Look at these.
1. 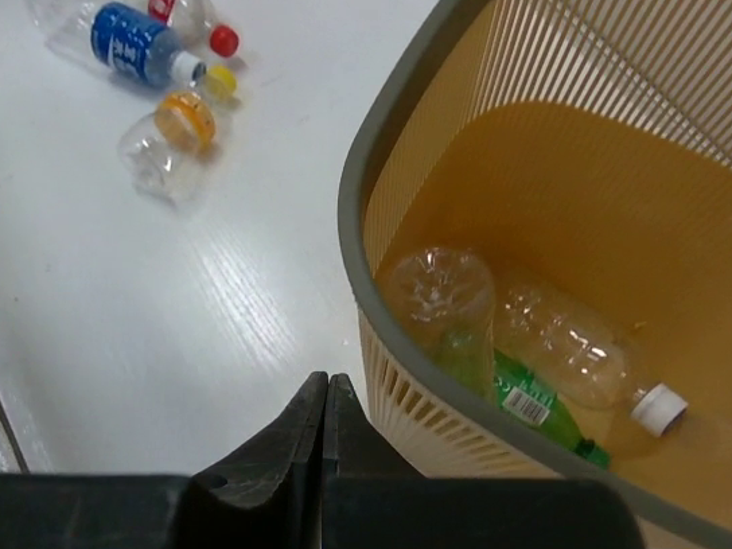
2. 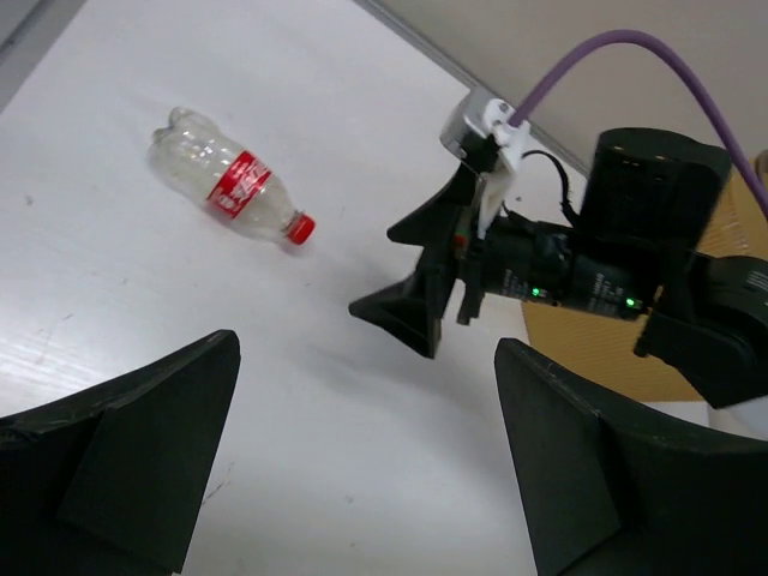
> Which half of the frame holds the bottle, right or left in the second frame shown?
Left
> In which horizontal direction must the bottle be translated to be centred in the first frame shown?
Left
